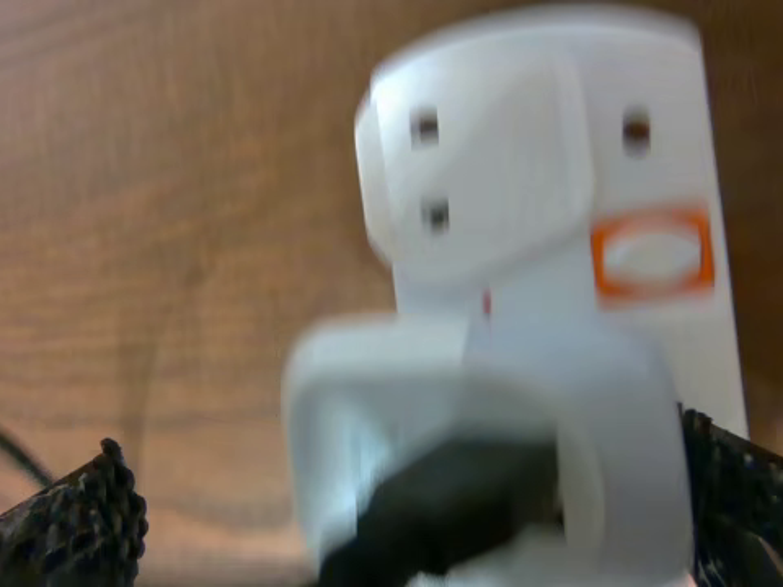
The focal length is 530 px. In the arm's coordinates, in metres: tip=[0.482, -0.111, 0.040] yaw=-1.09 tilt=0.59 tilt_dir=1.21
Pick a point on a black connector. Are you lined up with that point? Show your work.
Black connector: at (452, 507)
Going straight down, the gripper lands at: (379, 485)
Gap right in the image ~ 0.024 m
Gap up in the image ~ 0.014 m, ignoring height (the point only appears below the landing spot because of the viewpoint)
Image right, in the arm's axes = (cos(yaw), sin(yaw)) = (cos(-1.09), sin(-1.09)) = (0.462, -0.887)
Image up, in the arm's axes = (-sin(yaw), cos(yaw)) = (0.887, 0.462)
Move = gap right * image right + gap up * image up = 0.024 * (0.462, -0.887) + 0.014 * (0.887, 0.462) = (0.024, -0.015) m
Goal = tip + move = (0.482, -0.111) + (0.024, -0.015) = (0.506, -0.126) m
Length of the move = sqrt(0.024**2 + (-0.015)**2) = 0.028 m
Lined up (within 0.02 m)? 0.028 >= 0.02, so no
